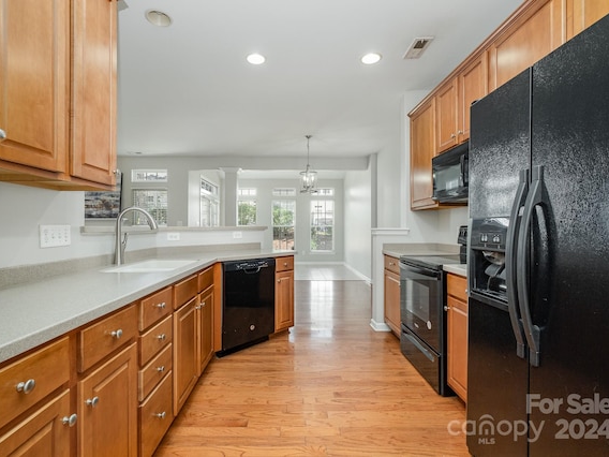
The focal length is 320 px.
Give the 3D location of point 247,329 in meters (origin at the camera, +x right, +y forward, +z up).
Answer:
(-0.54, 3.00, -0.95)

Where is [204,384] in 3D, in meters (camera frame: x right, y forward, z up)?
(-0.74, 2.34, -1.14)

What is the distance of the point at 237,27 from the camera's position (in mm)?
2472

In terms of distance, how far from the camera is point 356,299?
17.0 ft

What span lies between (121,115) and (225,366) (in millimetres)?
3715

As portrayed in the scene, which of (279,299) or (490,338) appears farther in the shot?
(279,299)

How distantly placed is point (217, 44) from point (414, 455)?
318cm

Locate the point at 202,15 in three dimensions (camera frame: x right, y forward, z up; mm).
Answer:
(-748, 2325, 1547)

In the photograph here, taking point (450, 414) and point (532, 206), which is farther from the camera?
point (450, 414)

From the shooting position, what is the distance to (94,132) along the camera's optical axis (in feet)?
4.81

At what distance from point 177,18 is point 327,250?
28.2ft

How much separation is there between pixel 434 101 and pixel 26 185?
3111 mm

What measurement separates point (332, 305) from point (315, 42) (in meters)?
3.43

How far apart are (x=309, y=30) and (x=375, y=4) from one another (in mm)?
532

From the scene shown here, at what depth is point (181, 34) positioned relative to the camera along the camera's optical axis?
8.40 feet

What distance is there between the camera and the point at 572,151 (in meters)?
1.04

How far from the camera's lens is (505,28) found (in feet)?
6.75

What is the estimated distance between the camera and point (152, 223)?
7.30 ft

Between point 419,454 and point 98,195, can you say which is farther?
point 98,195

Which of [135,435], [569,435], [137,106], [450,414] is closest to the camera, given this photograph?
[569,435]

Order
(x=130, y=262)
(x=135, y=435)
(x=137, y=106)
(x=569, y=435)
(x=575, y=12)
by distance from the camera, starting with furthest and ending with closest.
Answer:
(x=137, y=106)
(x=130, y=262)
(x=575, y=12)
(x=135, y=435)
(x=569, y=435)

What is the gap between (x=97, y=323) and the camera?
3.46ft

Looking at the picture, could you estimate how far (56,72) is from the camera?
121 centimetres
